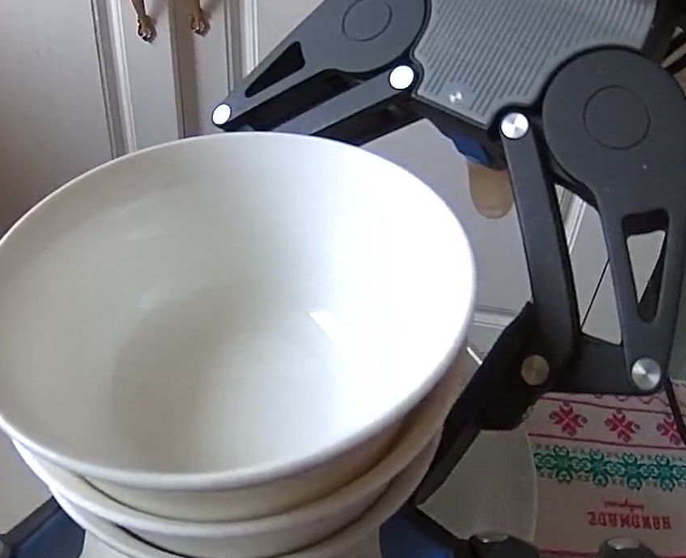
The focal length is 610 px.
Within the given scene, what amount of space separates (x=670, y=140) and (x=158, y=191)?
0.434 ft

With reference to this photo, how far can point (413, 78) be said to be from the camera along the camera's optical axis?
0.170 m

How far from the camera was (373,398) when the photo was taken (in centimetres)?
14.4

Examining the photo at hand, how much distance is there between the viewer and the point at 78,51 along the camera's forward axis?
0.644m

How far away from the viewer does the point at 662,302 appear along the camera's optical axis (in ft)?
0.408

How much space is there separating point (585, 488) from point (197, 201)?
0.592ft

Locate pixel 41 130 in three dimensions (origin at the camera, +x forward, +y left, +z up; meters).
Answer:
(0.713, 0.385, 0.207)

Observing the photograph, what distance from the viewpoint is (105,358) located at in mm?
139

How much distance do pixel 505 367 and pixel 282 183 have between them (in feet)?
0.248

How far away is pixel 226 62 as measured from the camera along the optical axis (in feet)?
2.184

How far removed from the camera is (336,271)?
6.43 inches

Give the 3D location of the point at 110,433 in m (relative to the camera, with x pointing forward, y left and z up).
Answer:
(0.128, 0.053, -0.035)

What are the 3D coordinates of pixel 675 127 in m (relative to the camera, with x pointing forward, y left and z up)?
(0.130, -0.082, 0.039)

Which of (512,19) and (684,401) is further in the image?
(684,401)

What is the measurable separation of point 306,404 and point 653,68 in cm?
12.4

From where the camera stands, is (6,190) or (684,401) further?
(6,190)

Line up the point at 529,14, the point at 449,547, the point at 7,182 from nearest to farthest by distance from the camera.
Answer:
the point at 449,547 → the point at 529,14 → the point at 7,182

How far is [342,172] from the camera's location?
15.9cm

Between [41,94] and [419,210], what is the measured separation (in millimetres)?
701

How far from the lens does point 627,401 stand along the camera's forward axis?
0.257 metres

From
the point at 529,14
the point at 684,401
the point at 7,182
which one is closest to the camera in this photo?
the point at 529,14

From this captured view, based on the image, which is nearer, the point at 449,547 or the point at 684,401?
the point at 449,547

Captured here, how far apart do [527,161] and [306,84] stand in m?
0.080
